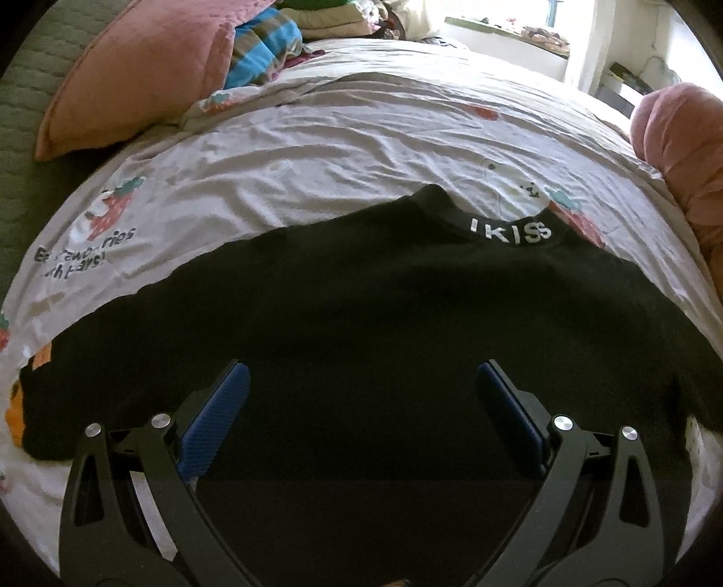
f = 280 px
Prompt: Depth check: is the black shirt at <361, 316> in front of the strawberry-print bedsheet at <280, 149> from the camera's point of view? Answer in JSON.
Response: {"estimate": true}

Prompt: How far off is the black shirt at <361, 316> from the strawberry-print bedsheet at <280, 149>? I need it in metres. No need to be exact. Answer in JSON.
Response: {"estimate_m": 0.24}

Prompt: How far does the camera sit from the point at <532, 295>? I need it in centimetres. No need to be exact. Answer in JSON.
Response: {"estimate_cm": 18}

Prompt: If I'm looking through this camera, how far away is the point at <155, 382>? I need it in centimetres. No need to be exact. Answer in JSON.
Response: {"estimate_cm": 13}

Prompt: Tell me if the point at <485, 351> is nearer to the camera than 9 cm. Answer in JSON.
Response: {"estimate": false}

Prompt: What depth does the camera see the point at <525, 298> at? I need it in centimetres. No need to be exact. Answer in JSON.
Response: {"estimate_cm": 18}

